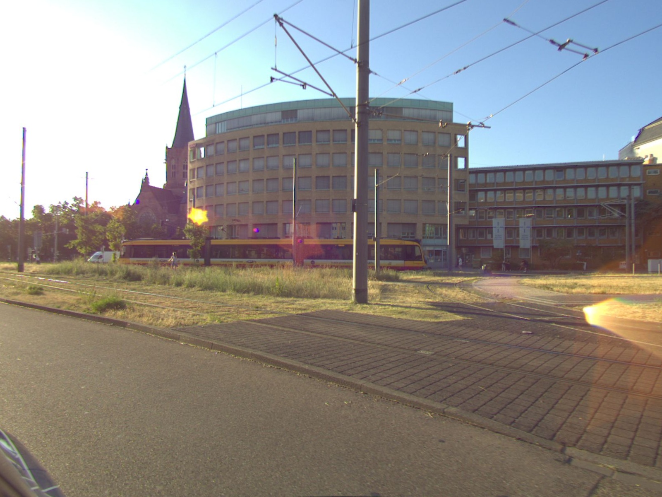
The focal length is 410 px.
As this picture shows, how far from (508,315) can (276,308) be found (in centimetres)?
602

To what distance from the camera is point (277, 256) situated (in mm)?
43985

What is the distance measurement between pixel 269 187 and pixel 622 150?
207 ft

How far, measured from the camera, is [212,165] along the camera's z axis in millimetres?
72788

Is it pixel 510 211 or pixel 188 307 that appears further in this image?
pixel 510 211

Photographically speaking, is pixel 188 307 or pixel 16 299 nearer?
pixel 188 307

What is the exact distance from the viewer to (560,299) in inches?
515

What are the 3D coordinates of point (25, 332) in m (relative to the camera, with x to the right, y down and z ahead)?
(-5.78, 1.54, 7.99)

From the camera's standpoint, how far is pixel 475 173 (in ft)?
228

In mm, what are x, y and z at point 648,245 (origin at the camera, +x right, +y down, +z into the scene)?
(48676, -454, 61685)

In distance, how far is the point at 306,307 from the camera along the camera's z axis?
37.2 feet

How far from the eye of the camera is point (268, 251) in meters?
46.9

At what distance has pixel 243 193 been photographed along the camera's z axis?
68.7 m

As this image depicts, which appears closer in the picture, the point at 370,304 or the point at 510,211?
the point at 370,304

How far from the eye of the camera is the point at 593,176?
223 feet

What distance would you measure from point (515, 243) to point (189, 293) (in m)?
63.0

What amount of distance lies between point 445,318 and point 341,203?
5466 centimetres

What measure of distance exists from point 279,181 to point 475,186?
108 feet

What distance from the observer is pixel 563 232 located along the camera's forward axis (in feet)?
225

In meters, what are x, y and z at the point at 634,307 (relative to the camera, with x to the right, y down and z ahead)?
(8.46, 1.59, 11.24)

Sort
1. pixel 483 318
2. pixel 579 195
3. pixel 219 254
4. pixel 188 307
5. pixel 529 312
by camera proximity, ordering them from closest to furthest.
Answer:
pixel 483 318 < pixel 529 312 < pixel 188 307 < pixel 219 254 < pixel 579 195

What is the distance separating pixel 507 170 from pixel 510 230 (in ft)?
31.8

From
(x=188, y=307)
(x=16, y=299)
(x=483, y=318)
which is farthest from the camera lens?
(x=16, y=299)
